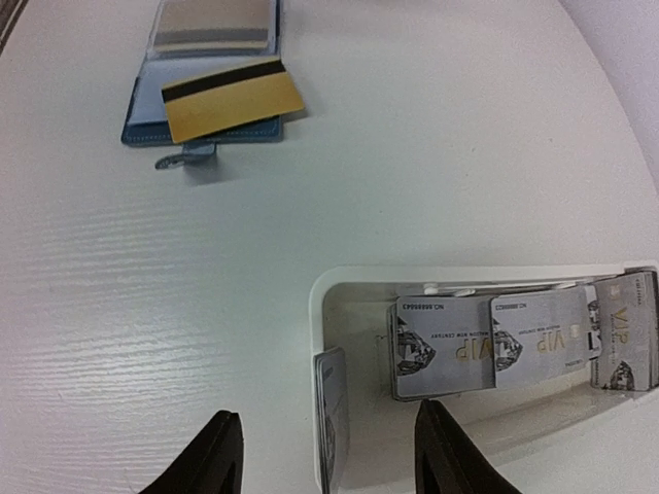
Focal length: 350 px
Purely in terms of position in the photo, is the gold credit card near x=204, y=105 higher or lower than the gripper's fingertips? In the photo, the gold credit card near x=204, y=105 appears higher than the gripper's fingertips.
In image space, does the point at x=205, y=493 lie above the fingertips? No.
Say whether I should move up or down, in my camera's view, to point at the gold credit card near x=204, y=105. Up, toward the gold credit card near x=204, y=105.
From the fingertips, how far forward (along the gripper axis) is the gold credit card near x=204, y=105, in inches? Something like 6.4 inches.
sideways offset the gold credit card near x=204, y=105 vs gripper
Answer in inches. 2.8 inches left to line up with the gold credit card near x=204, y=105.
